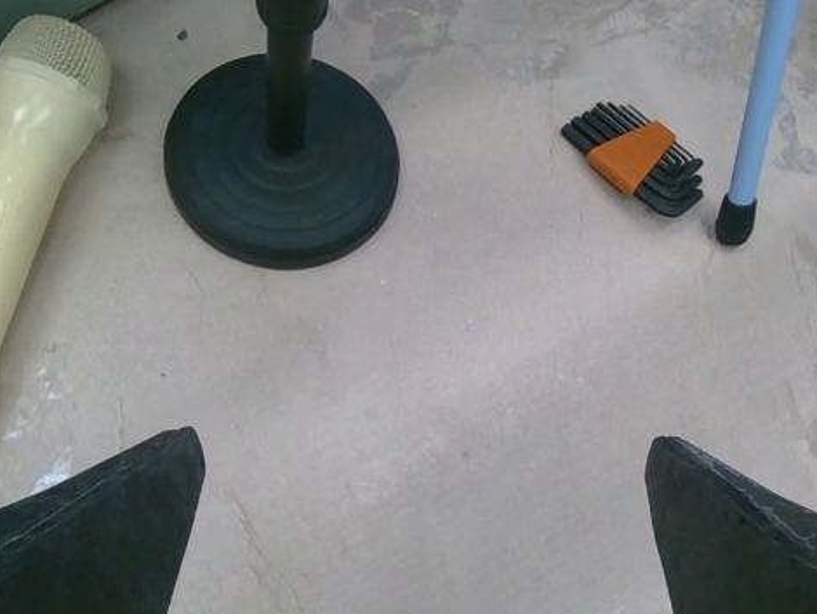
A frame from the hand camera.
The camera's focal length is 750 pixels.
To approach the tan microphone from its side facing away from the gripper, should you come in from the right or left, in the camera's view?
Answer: left
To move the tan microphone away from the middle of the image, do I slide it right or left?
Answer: left
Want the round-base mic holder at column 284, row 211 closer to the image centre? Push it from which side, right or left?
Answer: left
